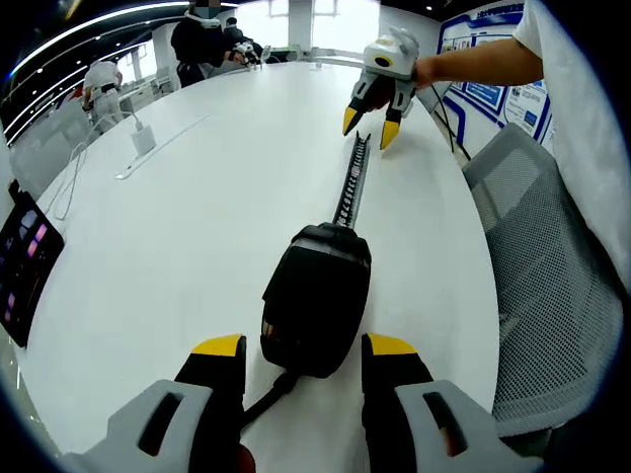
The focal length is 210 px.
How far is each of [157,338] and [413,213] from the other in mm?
296

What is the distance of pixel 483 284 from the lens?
0.180 m

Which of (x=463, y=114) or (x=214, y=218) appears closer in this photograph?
(x=214, y=218)

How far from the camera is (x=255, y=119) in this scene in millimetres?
393

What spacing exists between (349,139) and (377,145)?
0.163 ft

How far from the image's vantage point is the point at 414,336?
0.485 feet

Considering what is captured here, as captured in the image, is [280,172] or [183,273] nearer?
[183,273]

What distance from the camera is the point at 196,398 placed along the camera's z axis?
48mm

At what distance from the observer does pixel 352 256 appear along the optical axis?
9.4 centimetres

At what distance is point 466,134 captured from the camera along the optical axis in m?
2.069

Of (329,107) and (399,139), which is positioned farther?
(329,107)

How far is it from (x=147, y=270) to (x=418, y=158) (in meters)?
0.426

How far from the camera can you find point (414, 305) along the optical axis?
166 mm

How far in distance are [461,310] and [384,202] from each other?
0.151 metres

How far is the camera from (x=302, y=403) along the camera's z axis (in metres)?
0.114

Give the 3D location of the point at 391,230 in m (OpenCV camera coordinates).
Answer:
(0.081, -0.007, 0.218)

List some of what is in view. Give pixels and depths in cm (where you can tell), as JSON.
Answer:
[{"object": "case", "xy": [314, 294], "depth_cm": 8.4}, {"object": "dark tablet", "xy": [18, 255]}]

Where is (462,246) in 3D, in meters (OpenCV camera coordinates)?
(0.176, 0.012, 0.212)
